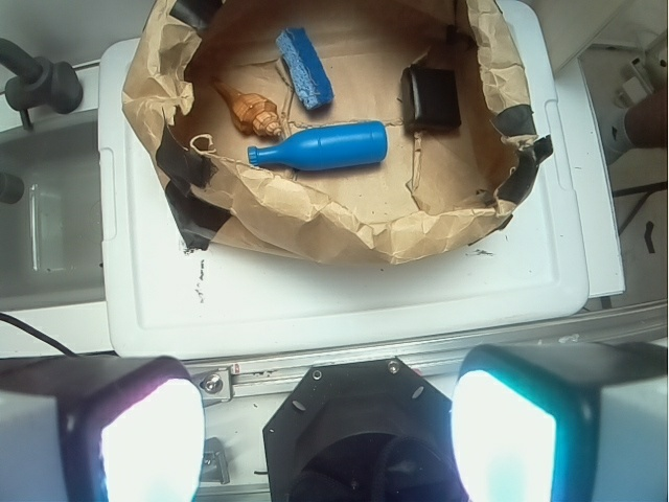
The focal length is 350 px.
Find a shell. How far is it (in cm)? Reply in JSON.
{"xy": [251, 110], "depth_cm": 27.8}
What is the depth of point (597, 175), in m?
0.295
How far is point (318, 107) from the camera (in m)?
0.299
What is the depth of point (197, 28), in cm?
21.6
